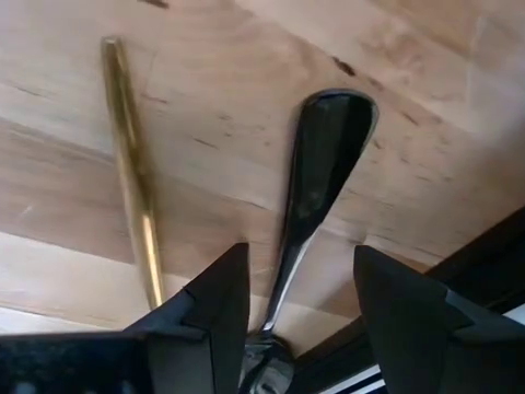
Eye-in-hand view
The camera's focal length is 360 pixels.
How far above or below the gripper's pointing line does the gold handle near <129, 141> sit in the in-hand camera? Up by 3.9cm.
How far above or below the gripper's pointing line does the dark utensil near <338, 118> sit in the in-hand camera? Up by 4.5cm.
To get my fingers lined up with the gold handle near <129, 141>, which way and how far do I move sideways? Left by 4.4cm.
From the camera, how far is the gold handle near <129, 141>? 8.1cm.
